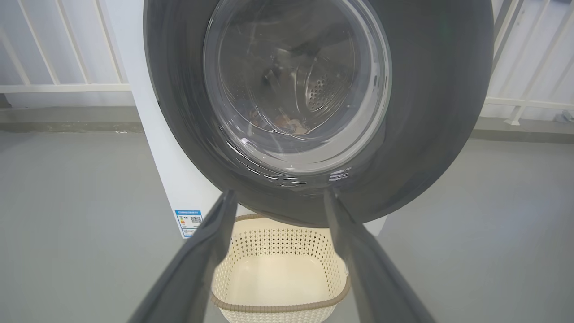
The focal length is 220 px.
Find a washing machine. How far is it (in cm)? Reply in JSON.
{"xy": [306, 95], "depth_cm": 43.8}
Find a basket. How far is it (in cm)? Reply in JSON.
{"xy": [281, 283], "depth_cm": 52.7}
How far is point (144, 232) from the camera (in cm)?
63.7
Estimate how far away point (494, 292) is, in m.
0.494
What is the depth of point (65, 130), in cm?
104.5
